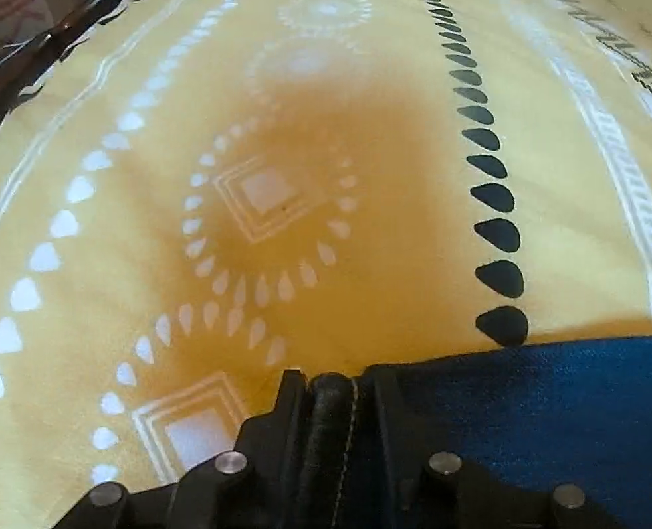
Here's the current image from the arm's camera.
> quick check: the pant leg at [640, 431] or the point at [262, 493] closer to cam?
The point at [262, 493].
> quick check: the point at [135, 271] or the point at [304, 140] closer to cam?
The point at [135, 271].
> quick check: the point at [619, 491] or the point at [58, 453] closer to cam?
The point at [619, 491].
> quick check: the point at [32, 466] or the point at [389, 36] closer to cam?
The point at [32, 466].
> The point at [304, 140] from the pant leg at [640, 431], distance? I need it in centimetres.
21.2 centimeters.
